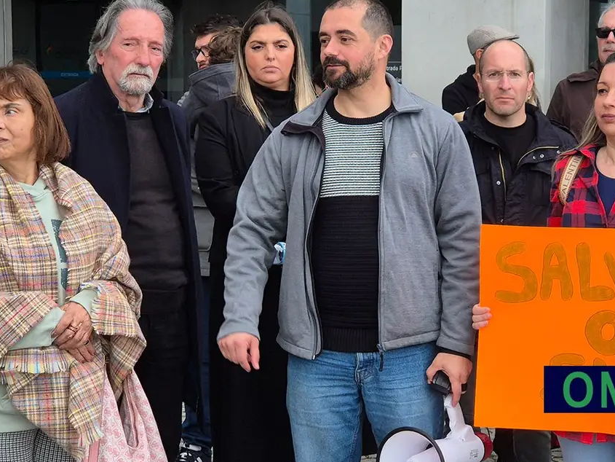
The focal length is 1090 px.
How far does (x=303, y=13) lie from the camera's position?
14.6 meters

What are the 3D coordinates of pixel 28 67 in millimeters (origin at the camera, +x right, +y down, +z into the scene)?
(-1034, -605, 4079)

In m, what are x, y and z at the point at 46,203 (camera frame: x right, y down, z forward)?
(-0.93, -0.10, 3.94)

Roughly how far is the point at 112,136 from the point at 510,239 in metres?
1.69

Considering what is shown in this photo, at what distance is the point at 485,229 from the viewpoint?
365cm

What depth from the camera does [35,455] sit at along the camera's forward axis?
154 inches

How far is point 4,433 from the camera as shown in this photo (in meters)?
3.78

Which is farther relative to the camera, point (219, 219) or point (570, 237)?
point (219, 219)

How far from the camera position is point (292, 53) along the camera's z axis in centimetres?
508

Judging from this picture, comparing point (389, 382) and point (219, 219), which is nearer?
point (389, 382)

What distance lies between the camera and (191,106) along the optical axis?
5860mm

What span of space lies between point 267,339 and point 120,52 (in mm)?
1328

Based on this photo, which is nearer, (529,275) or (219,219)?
(529,275)

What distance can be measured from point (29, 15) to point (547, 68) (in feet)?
33.3

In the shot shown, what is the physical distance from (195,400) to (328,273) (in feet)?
3.91

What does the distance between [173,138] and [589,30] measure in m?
7.37

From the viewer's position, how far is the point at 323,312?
381cm

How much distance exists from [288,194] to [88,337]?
86cm

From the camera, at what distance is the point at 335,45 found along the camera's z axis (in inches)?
149

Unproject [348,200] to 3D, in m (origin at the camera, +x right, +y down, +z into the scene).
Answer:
(0.14, -0.11, 3.76)

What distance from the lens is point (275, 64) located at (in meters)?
4.98
